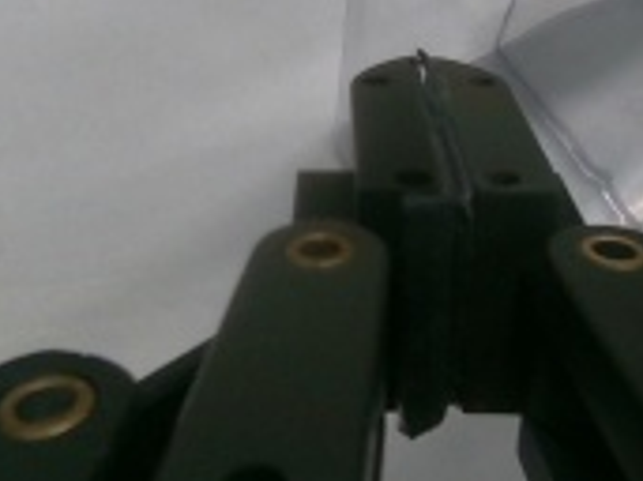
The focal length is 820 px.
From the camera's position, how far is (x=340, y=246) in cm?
8.3

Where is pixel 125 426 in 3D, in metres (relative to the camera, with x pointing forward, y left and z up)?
(0.064, 0.015, -0.014)

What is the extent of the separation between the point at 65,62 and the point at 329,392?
0.407 feet

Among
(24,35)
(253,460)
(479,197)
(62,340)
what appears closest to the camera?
(253,460)

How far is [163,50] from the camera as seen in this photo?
16.8 cm

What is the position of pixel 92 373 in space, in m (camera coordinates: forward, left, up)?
(0.069, 0.019, -0.011)

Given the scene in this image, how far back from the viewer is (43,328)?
0.468 feet

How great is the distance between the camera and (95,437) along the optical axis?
0.062 metres

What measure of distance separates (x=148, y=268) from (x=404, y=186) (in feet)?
0.233

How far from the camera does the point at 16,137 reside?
0.158m

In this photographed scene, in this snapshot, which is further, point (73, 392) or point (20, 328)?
point (20, 328)

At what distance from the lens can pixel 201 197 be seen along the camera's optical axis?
6.08 inches

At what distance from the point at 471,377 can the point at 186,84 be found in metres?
0.098

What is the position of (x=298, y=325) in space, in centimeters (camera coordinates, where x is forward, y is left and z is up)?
(7.1, 0.2, -0.7)

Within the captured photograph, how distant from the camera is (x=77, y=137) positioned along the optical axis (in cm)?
15.9

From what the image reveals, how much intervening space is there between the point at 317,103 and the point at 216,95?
0.067 feet

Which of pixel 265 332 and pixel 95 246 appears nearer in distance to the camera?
pixel 265 332

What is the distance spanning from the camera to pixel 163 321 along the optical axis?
14.4cm

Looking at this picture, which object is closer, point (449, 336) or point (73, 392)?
point (73, 392)

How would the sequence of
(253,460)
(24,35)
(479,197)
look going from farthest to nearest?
(24,35), (479,197), (253,460)

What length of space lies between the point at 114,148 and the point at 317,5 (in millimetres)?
54

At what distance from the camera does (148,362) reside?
14.0cm
